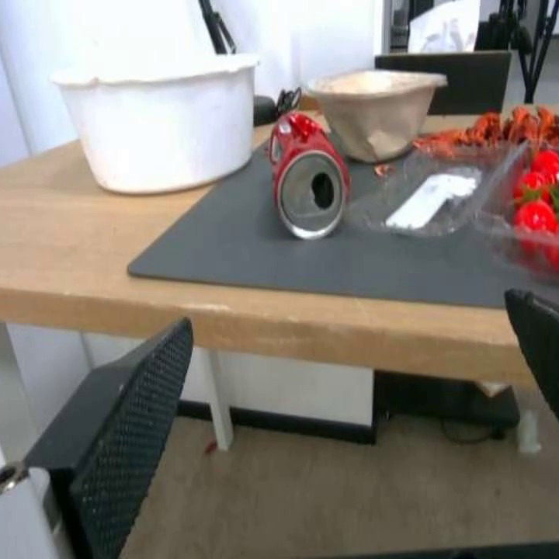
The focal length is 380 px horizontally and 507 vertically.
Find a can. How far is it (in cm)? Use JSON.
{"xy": [311, 173], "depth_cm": 28.7}
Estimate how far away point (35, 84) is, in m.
0.932
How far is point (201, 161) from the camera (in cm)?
40.9
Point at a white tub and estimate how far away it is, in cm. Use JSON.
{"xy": [158, 130], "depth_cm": 37.5}
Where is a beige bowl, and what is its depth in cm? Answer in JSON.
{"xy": [376, 109], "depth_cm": 40.8}
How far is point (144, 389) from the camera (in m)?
0.090
